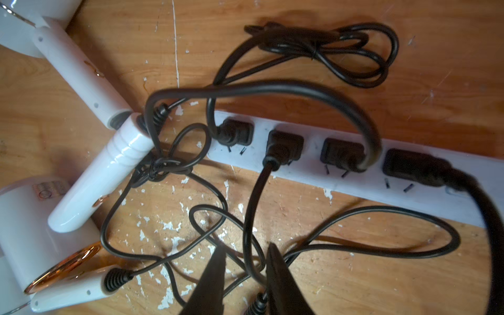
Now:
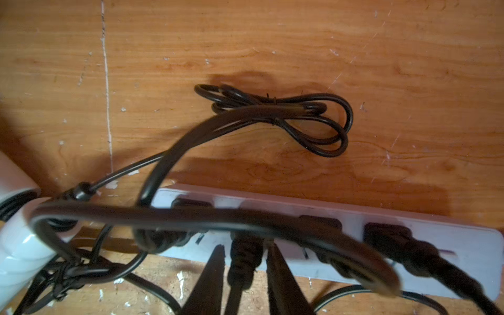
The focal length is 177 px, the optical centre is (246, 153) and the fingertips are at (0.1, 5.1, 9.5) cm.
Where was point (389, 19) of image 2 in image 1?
out of view
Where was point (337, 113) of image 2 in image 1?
[382, 48]
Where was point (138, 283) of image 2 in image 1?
[198, 180]
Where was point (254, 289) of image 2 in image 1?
[282, 200]
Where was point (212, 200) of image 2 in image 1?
[253, 122]
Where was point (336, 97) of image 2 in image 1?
[382, 27]
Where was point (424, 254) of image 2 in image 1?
[437, 167]
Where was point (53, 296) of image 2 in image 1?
[148, 176]
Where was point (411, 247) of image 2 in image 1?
[424, 161]
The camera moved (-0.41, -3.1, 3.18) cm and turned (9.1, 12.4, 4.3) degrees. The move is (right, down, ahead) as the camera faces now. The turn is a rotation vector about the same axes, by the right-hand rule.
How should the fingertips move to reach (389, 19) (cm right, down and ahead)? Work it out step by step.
In image 1: out of view, so can't triangulate
Estimated depth ≈ 15.1 cm
Right of the camera ≈ 12.3 cm
Down from the camera ≈ -10.7 cm
Offset = (right, down, depth) - fingertips = (12.3, -10.7, 15.1) - (0.1, 5.1, 9.5) = (12.2, -15.8, 5.6) cm
Would the fingertips close on that exact spot? no
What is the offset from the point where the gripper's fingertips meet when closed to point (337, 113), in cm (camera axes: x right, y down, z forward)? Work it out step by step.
In image 1: (382, 48)
Lens distortion: small, but non-square pixels can throw off triangulation
Estimated depth ≈ 14.8 cm
Right of the camera ≈ 7.7 cm
Down from the camera ≈ -3.1 cm
Offset = (right, down, depth) - fingertips = (7.7, -3.1, 14.8) - (0.1, 5.1, 9.5) = (7.6, -8.2, 5.3) cm
Would the fingertips close on that exact spot? no
